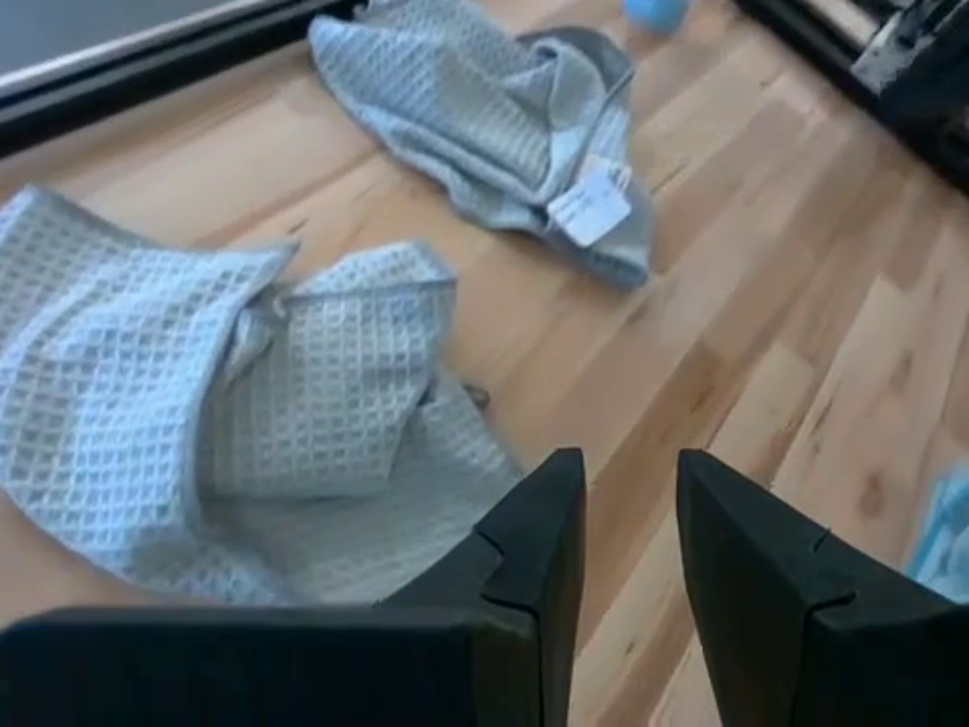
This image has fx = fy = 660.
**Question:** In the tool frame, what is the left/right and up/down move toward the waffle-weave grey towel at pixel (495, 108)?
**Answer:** 6.6 centimeters left / 7.0 centimeters up

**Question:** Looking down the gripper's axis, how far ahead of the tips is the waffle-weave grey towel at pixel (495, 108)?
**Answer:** 36.6 centimeters

